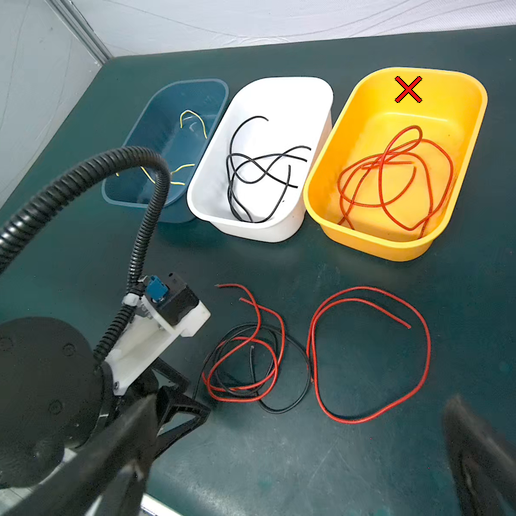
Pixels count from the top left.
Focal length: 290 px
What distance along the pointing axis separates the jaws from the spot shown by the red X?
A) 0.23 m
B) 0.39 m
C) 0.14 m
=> B)
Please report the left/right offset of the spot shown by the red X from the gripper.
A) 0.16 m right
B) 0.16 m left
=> A)
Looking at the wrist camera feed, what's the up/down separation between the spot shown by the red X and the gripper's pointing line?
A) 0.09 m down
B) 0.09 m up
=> B)
